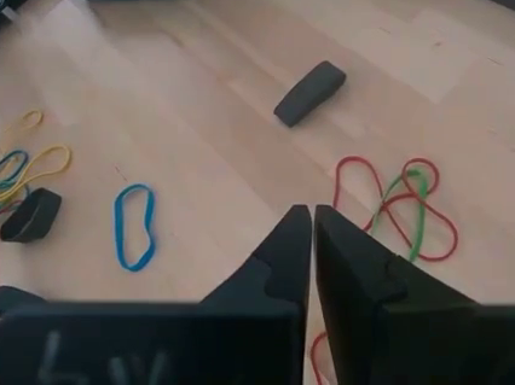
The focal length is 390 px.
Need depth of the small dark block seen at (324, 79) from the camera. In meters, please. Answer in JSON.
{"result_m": 0.30}
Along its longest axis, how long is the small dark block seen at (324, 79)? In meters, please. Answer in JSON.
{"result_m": 0.06}
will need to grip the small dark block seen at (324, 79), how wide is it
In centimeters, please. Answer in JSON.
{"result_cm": 2}
